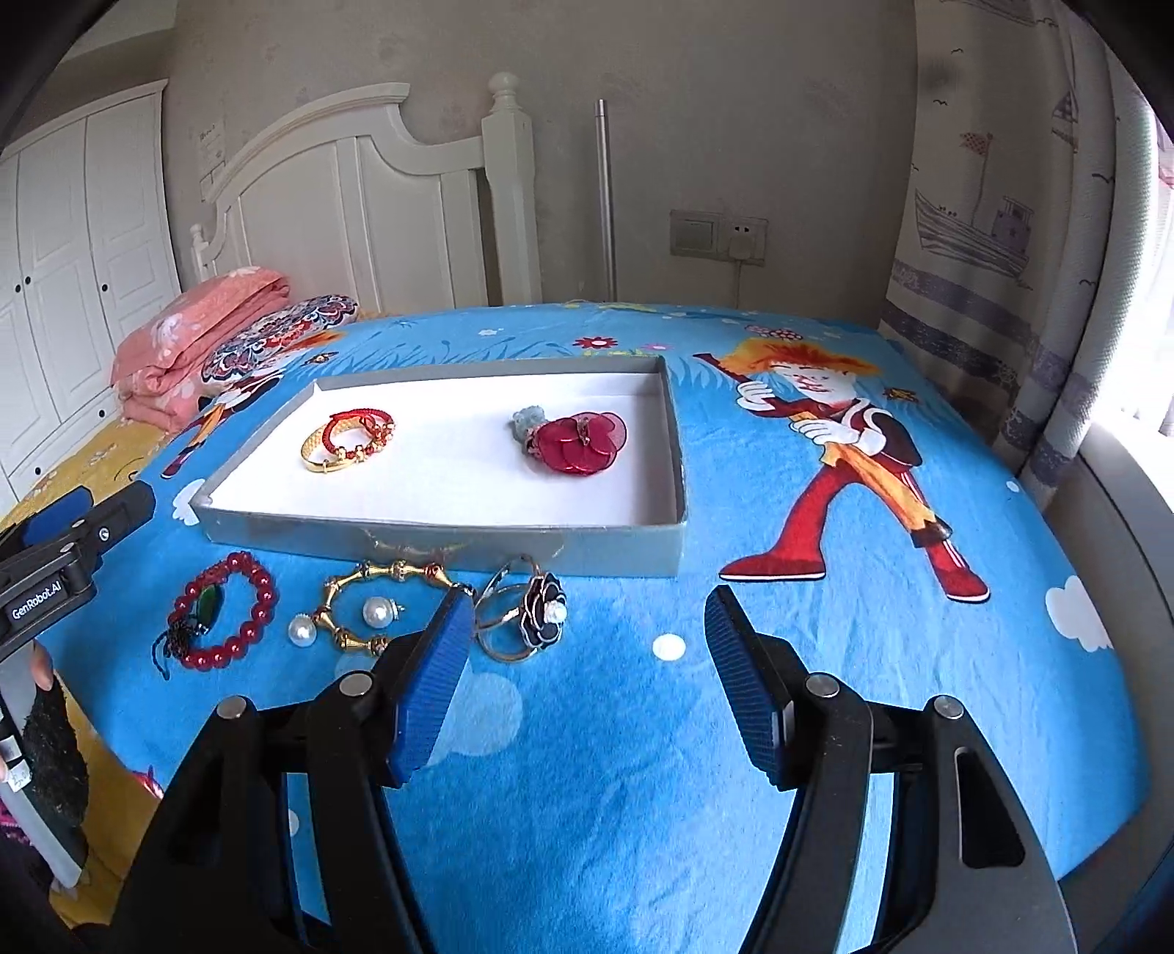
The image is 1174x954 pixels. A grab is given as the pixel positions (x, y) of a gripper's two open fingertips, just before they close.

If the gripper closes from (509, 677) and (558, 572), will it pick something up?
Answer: No

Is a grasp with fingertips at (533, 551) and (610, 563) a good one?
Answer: No

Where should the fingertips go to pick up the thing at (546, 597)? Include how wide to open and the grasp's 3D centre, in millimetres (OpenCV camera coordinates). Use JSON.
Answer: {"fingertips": [[501, 619], [594, 627]], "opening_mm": 38, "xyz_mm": [-17, 55, 173]}

